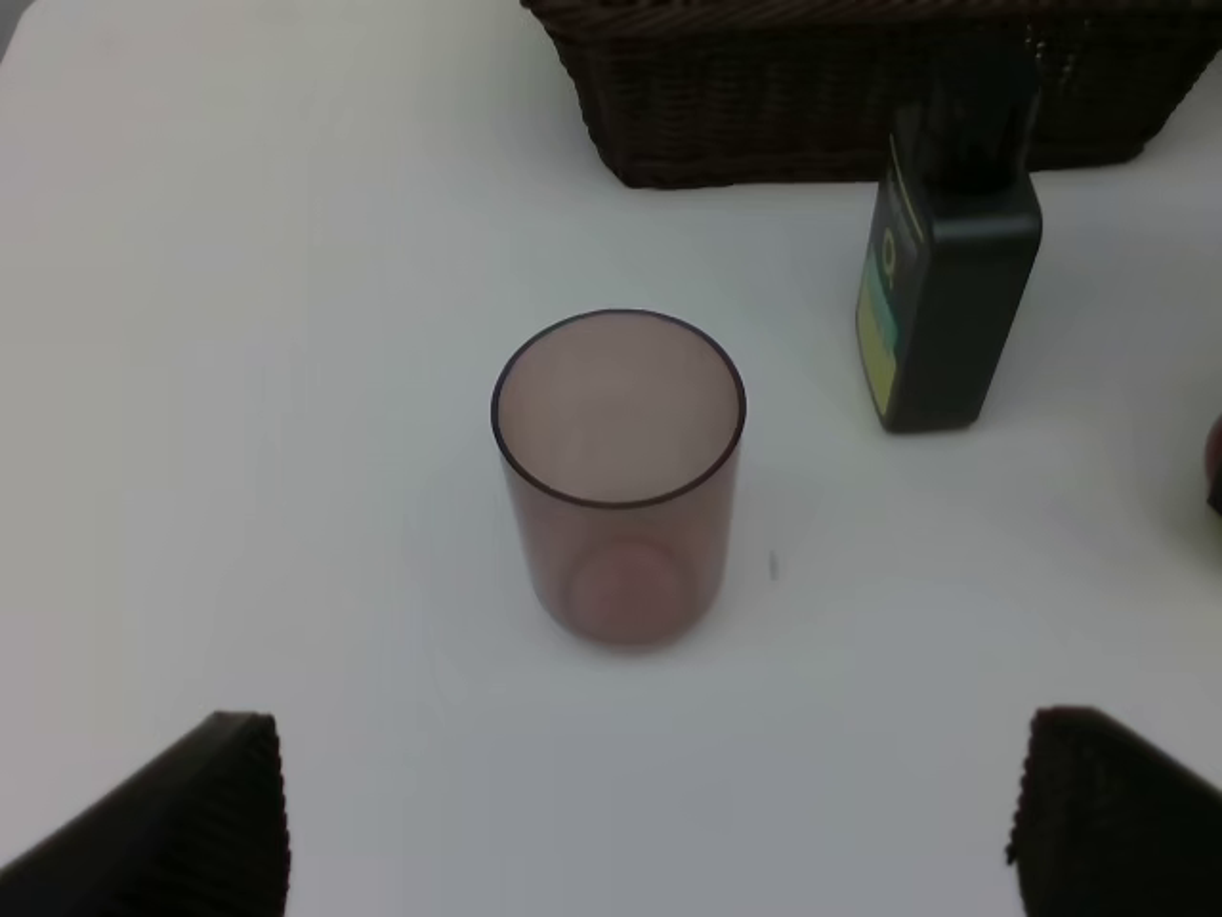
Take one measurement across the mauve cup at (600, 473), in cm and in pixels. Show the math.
Physical size ≈ 6.7 cm
Endpoints: (505, 460), (732, 492)
Size in the image = √((732 - 505)² + (492 - 460)²) = 229 px
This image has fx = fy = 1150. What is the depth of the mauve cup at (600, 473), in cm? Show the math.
Depth = focal length × physical size / size in the image = 1150 × 6.7 / 229 = 33.6 cm
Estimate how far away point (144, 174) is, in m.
0.520
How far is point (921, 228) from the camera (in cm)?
36.6
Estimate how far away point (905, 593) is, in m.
0.405
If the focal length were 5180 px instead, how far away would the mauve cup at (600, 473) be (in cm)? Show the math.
Depth = focal length × physical size / size in the image = 5180 × 6.7 / 229 = 151.6 cm
